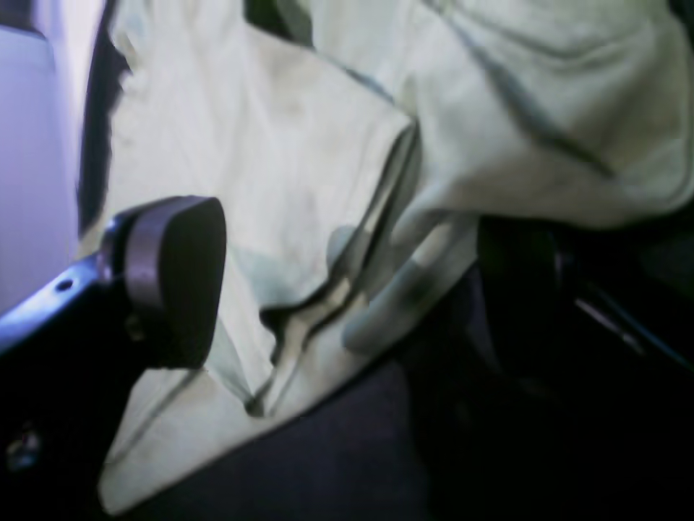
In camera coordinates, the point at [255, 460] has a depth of 20 cm.
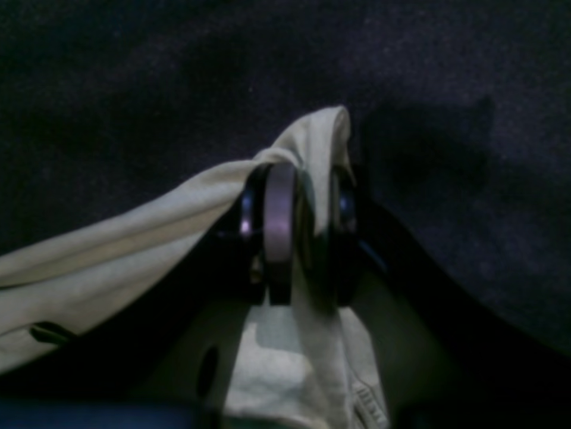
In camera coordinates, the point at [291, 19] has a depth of 10 cm.
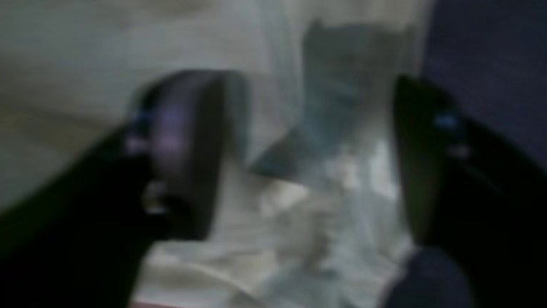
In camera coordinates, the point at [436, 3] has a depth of 13 cm.
